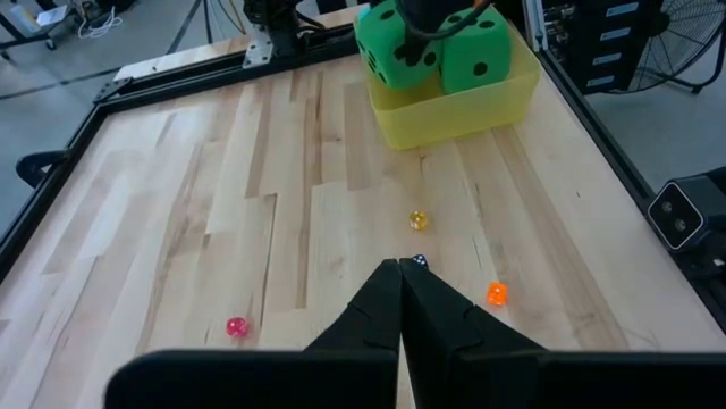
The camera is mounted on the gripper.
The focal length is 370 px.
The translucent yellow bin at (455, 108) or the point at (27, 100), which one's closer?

the translucent yellow bin at (455, 108)

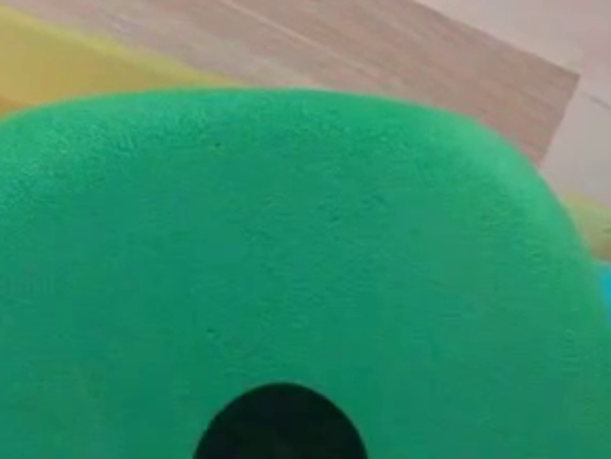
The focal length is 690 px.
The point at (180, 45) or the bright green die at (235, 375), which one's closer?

the bright green die at (235, 375)

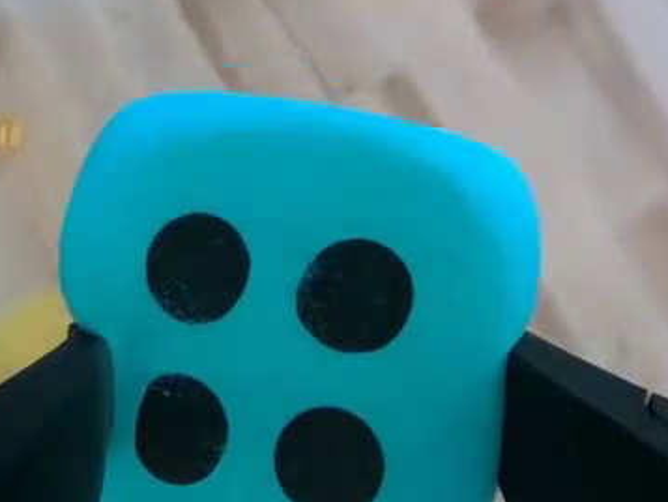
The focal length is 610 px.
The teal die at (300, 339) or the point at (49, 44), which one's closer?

the teal die at (300, 339)

